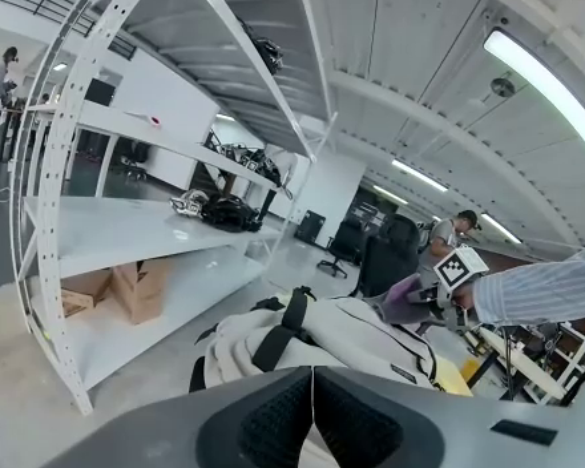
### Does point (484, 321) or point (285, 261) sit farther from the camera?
point (285, 261)

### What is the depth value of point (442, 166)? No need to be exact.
~11ft

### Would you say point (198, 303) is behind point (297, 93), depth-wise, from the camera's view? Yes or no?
no

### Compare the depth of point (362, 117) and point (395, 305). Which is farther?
point (362, 117)

